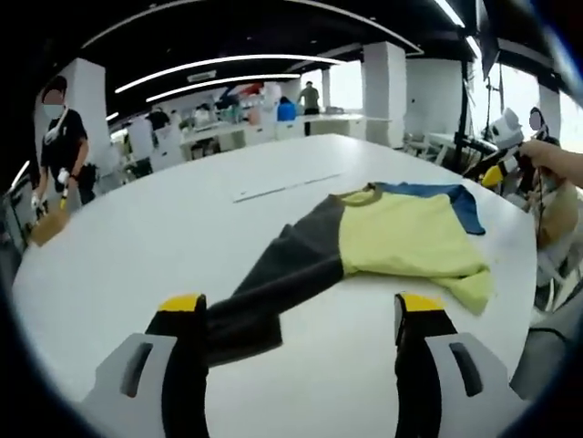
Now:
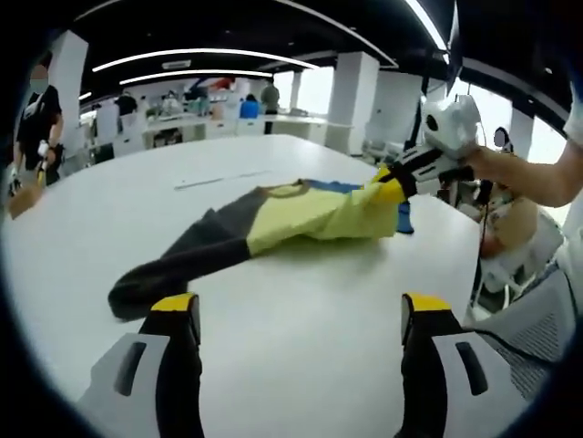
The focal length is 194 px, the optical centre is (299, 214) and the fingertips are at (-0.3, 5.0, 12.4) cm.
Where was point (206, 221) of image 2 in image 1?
[286, 240]
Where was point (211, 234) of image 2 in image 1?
[297, 254]
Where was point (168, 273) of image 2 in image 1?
[258, 308]
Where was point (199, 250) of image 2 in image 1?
[292, 277]
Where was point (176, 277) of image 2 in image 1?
[268, 312]
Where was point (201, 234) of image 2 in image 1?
[285, 255]
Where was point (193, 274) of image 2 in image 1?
[286, 305]
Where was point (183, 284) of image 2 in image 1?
[274, 317]
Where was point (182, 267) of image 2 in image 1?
[274, 299]
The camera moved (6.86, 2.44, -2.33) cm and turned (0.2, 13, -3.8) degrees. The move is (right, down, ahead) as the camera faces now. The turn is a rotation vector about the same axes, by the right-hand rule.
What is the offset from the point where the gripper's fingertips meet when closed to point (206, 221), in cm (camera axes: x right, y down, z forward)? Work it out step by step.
Match in image 1: (286, 240)
Lens distortion: too large to triangulate
Depth by eye ≈ 29.7 cm
Right of the camera ≈ -15.5 cm
Down from the camera ≈ 1.1 cm
From the fingertips = (right, down, depth) − fingertips = (-15.5, 1.1, 29.7) − (-0.3, 5.0, 12.4) = (-15.2, -3.9, 17.3) cm
Would the fingertips close on that exact spot? no
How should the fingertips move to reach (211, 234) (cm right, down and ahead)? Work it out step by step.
Match in image 1: (297, 254)
Lens distortion: too large to triangulate
Depth by eye ≈ 27.3 cm
Right of the camera ≈ -13.3 cm
Down from the camera ≈ 2.9 cm
From the fingertips = (right, down, depth) − fingertips = (-13.3, 2.9, 27.3) − (-0.3, 5.0, 12.4) = (-13.0, -2.1, 14.9) cm
Would the fingertips close on that exact spot? no
